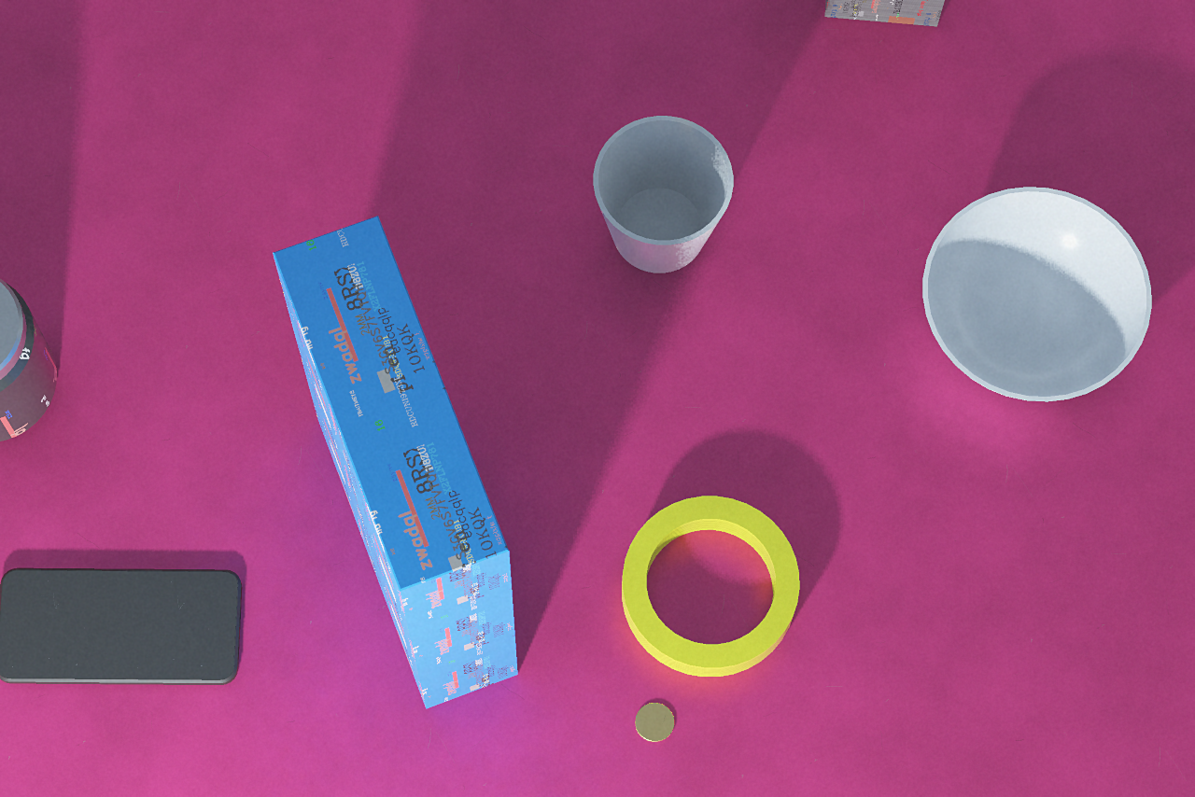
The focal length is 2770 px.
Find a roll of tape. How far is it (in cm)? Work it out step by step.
Position in the image: (730, 523)
Opposite edges: (710, 496), (710, 676)
Apparent size = 676 - 496 = 180 px
Real size ~ 10.7 cm
Depth = focal length * real size / apparent size = 2770 * 10.7 / 180 = 164.7 cm
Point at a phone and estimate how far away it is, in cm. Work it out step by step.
Position in the image: (119, 626)
Opposite edges: (120, 568), (120, 683)
Apparent size = 683 - 568 = 115 px
Real size ~ 6.9 cm
Depth = focal length * real size / apparent size = 2770 * 6.9 / 115 = 166.2 cm
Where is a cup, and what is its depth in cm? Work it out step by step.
Position in the image: (662, 190)
Opposite edges: (638, 120), (694, 256)
Apparent size = sqrt((694 - 638)**2 + (256 - 120)**2) = 147 px
Real size ~ 8.8 cm
Depth = focal length * real size / apparent size = 2770 * 8.8 / 147 = 165.8 cm
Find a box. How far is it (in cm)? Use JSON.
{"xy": [402, 460], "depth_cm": 137.5}
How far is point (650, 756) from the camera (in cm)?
160.9
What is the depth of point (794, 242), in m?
1.712
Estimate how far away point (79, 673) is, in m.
1.612
